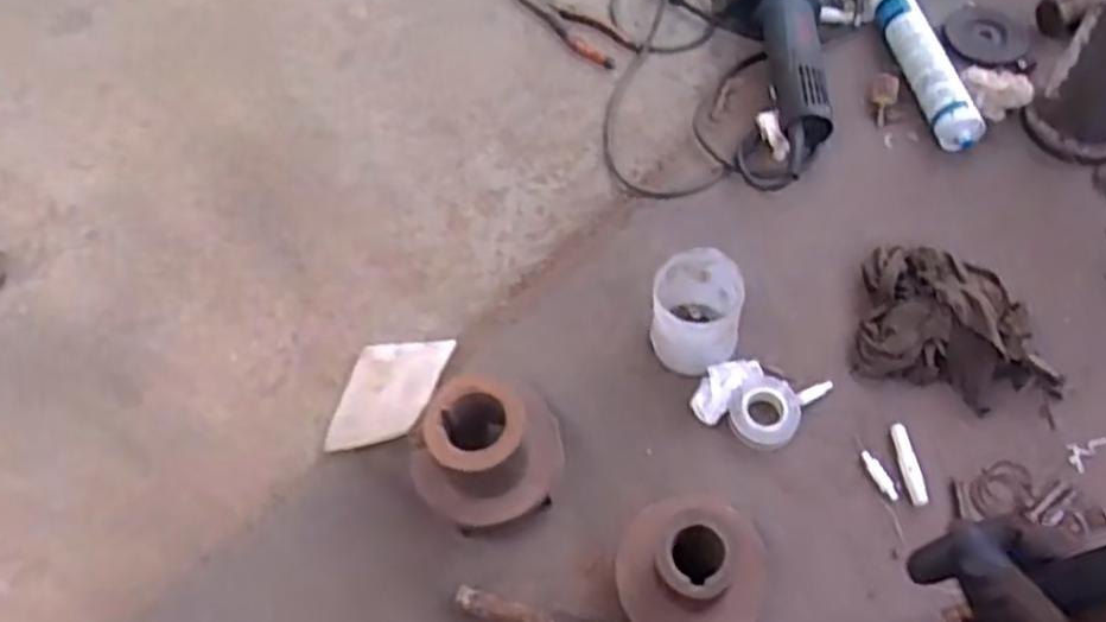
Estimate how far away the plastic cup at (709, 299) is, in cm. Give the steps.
Endpoints: (697, 247), (697, 376)
Physical size ≈ 11.3 cm
Apparent size = 376 - 247 = 129 px
Focal length ≈ 900 px
Depth = focal length · physical size / apparent size = 900 · 11.3 / 129 = 78.8 cm
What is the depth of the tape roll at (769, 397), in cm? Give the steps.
Endpoints: (728, 411), (801, 411)
Physical size ≈ 6.4 cm
Apparent size = 801 - 728 = 73 px
Depth = focal length · physical size / apparent size = 900 · 6.4 / 73 = 78.9 cm
